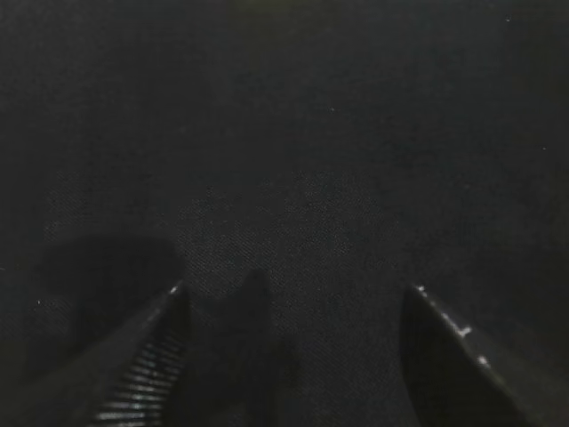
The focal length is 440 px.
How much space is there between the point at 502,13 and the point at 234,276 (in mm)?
317

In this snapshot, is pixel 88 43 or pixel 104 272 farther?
pixel 88 43

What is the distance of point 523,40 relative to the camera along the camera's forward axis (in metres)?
0.362

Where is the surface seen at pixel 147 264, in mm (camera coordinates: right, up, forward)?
(-83, -40, 265)

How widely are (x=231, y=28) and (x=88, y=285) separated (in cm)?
22.5

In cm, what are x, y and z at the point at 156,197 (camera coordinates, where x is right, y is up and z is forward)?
(-8.3, 0.1, 28.6)

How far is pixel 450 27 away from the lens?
366 millimetres

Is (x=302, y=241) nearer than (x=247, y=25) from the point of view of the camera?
Yes

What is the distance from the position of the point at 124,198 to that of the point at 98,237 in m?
0.029

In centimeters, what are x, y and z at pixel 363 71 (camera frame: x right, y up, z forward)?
(6.1, 9.9, 34.1)

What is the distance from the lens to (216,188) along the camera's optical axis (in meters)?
0.291

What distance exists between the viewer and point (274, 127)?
314 mm

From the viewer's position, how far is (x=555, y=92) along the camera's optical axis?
0.337 meters

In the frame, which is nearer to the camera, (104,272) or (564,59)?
(104,272)

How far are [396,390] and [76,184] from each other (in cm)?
23.2

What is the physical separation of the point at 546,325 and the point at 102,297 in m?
0.258

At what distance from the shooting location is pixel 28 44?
1.119ft

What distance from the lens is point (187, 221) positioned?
279mm

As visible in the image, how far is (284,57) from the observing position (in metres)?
0.345

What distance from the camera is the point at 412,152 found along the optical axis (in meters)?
0.308

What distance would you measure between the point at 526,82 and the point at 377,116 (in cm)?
12.4
